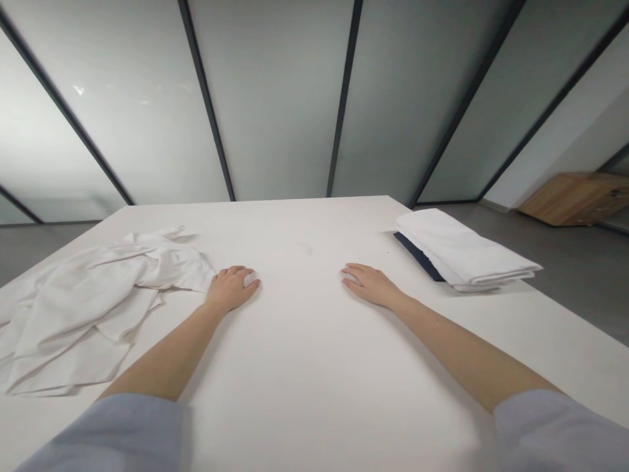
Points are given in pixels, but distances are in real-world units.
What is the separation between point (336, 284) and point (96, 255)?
0.581 metres

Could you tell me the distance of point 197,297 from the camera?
0.428m

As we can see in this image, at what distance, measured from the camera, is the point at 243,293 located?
40.8cm

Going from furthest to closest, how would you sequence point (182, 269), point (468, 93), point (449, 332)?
point (468, 93)
point (182, 269)
point (449, 332)

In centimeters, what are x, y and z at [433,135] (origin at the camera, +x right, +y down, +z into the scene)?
(98.6, -113.1, 188.2)

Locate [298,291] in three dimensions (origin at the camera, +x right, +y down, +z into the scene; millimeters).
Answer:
(-38, 162, 452)

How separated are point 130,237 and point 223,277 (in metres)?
0.380

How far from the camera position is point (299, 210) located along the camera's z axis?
0.816 metres

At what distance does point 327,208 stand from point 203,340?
2.282ft

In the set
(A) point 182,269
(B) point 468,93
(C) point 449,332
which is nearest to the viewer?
(C) point 449,332

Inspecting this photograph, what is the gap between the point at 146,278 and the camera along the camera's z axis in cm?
39.3

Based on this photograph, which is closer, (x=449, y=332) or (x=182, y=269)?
(x=449, y=332)

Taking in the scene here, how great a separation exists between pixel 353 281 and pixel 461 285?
225 mm

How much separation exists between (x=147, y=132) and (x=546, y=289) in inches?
194.41

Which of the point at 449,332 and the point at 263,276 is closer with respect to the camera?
the point at 449,332

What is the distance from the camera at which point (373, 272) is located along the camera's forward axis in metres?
0.479

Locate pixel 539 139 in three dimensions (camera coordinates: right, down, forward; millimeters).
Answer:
(2149, -1242, 2288)

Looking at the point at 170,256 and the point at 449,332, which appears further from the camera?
the point at 170,256

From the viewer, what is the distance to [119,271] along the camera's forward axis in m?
0.393

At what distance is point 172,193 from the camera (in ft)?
5.664

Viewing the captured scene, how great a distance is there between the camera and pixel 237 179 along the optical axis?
1.867 m

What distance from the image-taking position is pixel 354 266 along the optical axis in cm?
50.6

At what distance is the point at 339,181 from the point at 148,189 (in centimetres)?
178.6
